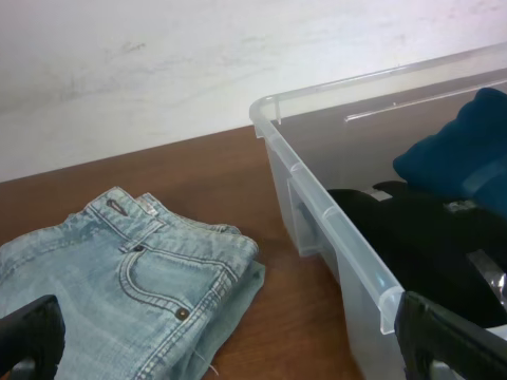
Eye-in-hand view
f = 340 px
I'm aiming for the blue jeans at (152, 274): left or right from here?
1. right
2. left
2. left
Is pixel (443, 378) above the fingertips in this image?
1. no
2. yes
1. no
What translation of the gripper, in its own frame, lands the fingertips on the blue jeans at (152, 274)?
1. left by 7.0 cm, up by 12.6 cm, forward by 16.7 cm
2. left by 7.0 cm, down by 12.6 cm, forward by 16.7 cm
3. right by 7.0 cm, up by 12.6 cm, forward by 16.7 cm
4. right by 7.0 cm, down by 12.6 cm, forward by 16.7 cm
2. left by 7.0 cm, down by 12.6 cm, forward by 16.7 cm
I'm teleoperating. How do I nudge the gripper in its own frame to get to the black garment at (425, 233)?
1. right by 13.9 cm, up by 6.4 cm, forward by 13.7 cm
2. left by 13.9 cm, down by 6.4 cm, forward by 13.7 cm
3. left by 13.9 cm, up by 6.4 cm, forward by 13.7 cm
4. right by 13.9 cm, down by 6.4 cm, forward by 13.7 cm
4. right by 13.9 cm, down by 6.4 cm, forward by 13.7 cm
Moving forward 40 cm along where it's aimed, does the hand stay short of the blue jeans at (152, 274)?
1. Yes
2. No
2. No
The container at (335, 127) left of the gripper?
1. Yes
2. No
2. No
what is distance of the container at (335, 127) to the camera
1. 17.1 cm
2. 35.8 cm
2. 35.8 cm
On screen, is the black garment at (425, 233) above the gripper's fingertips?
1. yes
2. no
1. yes
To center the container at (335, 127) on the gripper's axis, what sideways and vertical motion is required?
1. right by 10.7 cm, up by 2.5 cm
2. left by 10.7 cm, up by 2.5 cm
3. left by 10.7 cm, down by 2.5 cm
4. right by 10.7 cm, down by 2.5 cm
4. right by 10.7 cm, down by 2.5 cm
